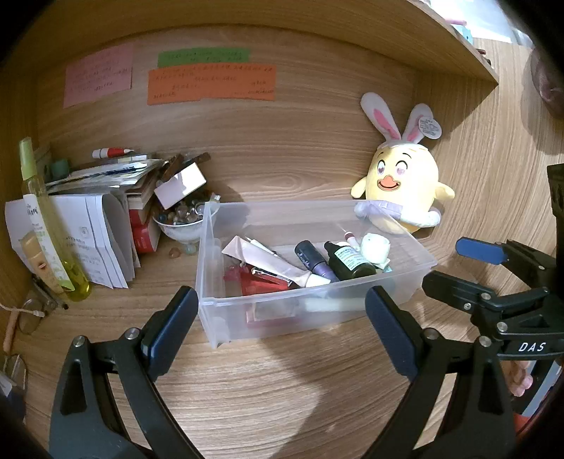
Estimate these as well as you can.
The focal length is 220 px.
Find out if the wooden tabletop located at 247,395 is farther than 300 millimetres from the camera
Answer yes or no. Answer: No
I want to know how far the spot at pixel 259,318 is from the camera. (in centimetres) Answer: The spot at pixel 259,318 sits about 17 centimetres away.
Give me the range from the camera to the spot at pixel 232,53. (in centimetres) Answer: I'd estimate 25 centimetres.
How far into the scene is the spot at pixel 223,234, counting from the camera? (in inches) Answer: I'd estimate 12 inches.
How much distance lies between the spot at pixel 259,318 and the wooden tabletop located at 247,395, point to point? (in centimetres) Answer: Roughly 8 centimetres.
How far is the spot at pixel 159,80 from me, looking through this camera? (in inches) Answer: Around 9 inches.
